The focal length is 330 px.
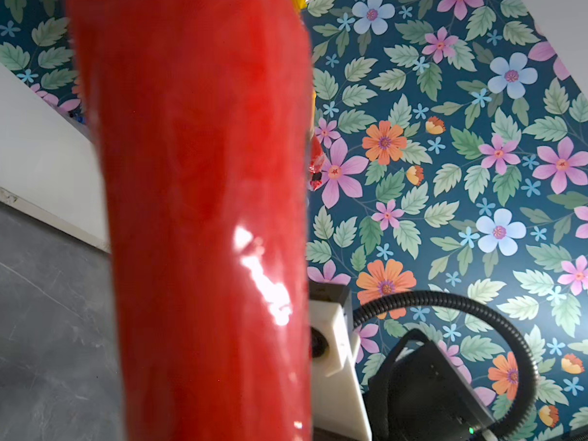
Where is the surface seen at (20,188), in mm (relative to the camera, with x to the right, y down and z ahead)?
(-291, -33, 297)

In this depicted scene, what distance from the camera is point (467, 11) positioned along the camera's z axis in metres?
0.770

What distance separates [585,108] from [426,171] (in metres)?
0.305

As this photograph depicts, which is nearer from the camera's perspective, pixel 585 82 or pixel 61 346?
pixel 61 346

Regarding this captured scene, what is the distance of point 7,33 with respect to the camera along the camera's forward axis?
1.370ft

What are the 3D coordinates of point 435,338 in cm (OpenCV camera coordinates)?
(28.2, 22.9, 75.5)

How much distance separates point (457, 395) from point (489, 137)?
635mm

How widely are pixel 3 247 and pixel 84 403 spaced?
19.8cm

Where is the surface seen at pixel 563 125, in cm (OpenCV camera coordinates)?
(51.5, -17.6, 76.7)

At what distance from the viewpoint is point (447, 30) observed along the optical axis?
76.8cm

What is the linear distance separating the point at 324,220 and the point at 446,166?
0.883 ft

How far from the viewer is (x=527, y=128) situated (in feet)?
2.511

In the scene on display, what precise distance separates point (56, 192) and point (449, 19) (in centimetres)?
82.2

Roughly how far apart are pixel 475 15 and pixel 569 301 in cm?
56.7

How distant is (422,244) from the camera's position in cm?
75.7

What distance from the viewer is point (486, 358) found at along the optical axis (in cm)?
75.5

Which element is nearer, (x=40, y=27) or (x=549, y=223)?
(x=40, y=27)

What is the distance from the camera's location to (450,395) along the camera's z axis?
0.263 m

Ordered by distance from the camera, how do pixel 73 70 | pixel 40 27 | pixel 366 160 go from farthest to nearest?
pixel 366 160 > pixel 73 70 > pixel 40 27

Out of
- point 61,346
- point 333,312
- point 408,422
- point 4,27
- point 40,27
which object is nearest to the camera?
point 333,312

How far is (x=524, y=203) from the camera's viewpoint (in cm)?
76.2

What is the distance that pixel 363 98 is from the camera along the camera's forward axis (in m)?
0.760

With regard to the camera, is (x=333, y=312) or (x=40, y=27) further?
(x=40, y=27)
